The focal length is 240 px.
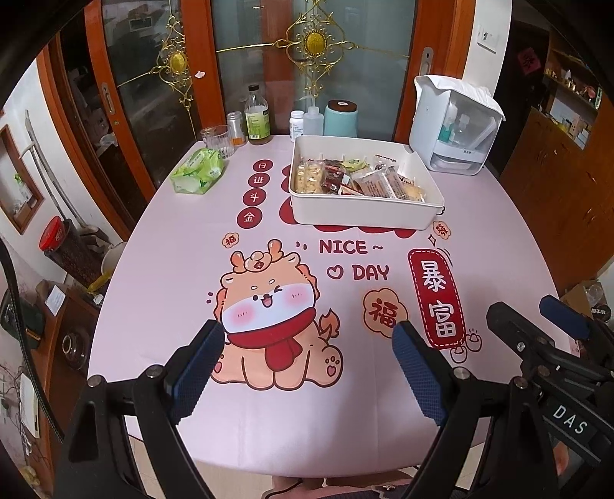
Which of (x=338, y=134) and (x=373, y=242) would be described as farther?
(x=338, y=134)

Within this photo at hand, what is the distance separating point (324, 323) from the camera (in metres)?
0.365

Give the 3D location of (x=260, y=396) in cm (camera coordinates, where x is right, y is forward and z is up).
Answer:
(-6.4, 29.8, -19.7)

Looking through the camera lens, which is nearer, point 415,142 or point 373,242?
point 373,242

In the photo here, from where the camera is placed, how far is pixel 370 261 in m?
0.432

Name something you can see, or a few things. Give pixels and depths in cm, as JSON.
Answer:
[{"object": "desk cloth", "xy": [161, 268], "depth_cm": 41.9}]

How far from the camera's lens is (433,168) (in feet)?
2.015

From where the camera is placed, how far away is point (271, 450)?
25.1 centimetres

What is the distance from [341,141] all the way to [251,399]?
1.938 feet

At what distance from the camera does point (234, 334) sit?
13.82 inches

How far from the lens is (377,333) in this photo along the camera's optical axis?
35.5cm

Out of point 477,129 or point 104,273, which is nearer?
point 477,129

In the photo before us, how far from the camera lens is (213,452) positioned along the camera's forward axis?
0.790 ft

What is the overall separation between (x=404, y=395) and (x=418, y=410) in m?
0.036

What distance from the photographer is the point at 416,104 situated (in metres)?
0.600

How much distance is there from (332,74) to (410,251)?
1.921 ft

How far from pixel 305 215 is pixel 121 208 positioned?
122.6cm

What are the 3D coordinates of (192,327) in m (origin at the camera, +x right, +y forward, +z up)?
(-0.190, 0.355, -0.113)
